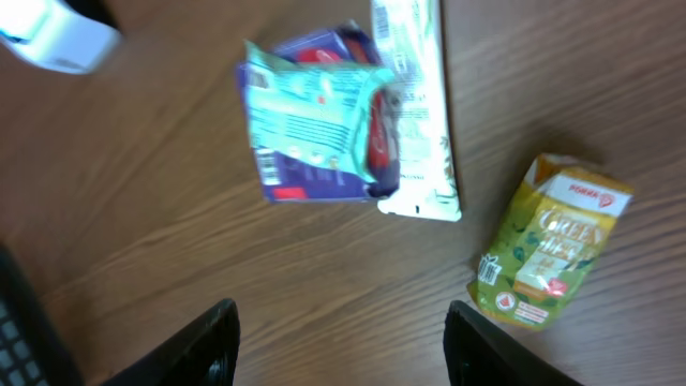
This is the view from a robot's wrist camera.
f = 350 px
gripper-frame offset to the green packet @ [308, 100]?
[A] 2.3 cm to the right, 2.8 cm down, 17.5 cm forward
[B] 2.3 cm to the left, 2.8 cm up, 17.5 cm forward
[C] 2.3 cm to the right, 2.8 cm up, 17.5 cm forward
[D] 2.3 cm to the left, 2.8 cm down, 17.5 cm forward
[B]
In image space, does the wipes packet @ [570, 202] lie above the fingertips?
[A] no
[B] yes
[B]
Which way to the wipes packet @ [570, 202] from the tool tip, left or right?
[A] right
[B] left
[A]
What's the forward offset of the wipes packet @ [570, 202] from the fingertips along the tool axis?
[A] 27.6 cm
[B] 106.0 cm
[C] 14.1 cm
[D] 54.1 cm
[C]
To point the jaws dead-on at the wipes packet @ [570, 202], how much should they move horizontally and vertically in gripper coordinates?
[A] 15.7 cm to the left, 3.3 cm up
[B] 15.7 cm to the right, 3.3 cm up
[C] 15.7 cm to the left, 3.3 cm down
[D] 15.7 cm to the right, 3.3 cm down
[D]
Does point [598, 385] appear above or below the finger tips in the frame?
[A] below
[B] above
[A]
